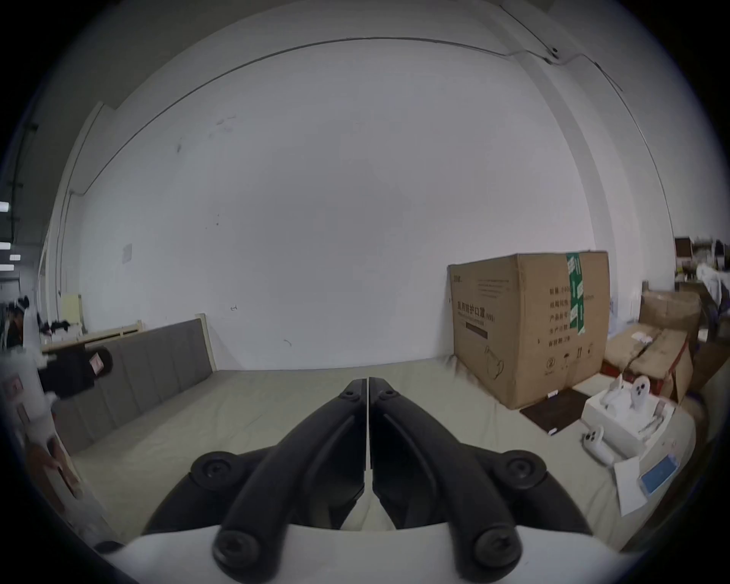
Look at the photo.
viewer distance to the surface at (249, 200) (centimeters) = 112
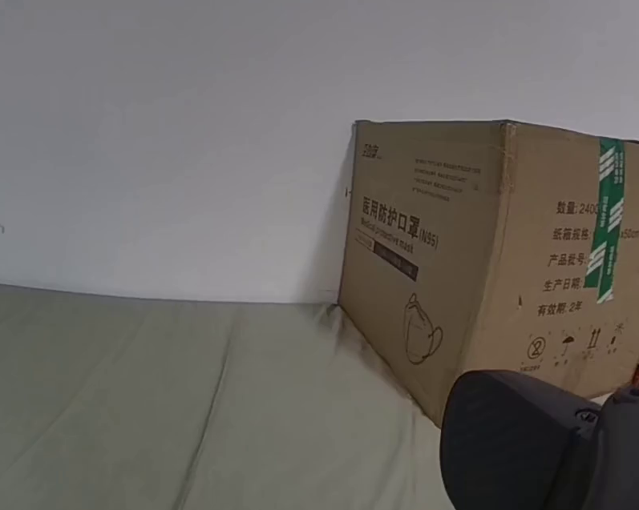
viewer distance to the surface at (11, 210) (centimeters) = 96
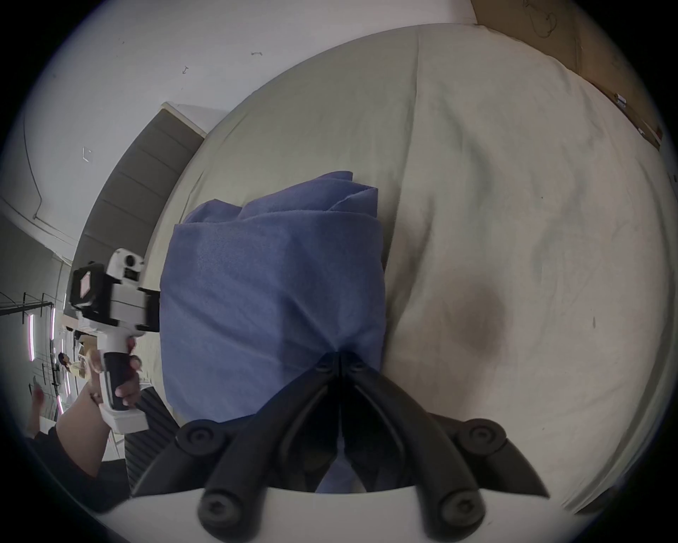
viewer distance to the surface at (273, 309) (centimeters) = 11
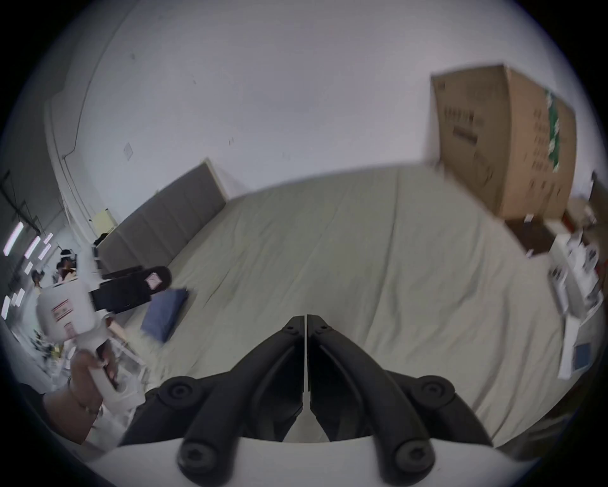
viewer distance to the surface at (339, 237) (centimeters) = 55
